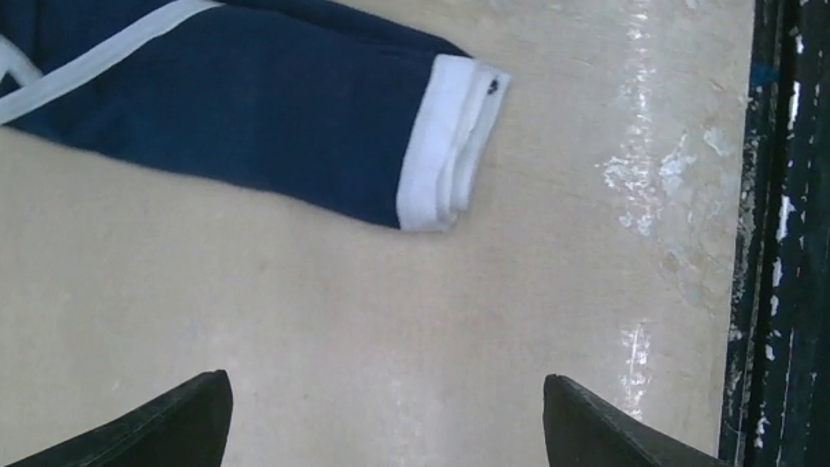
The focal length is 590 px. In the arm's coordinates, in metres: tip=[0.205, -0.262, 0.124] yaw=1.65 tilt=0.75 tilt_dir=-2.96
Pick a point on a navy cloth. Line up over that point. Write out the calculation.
Navy cloth: pixel (263, 102)
Going straight down, the gripper lands at: (422, 322)
Error right in the picture ≈ -0.058 m
Error up in the picture ≈ 0.089 m
Picture right, in the arm's axes = (cos(yaw), sin(yaw)) = (cos(1.65), sin(1.65)) = (-0.079, 0.997)
Picture up, in the arm's axes = (-sin(yaw), cos(yaw)) = (-0.997, -0.079)
Move = error right × picture right + error up × picture up = -0.058 × (-0.079, 0.997) + 0.089 × (-0.997, -0.079) = (-0.084, -0.065) m
Target = tip + move = (0.205, -0.262) + (-0.084, -0.065) = (0.121, -0.327) m
Distance to move = √((-0.084)² + (-0.065)²) = 0.106 m
Lined up before the move (within 0.02 m)? 0.106 ≥ 0.02, so no
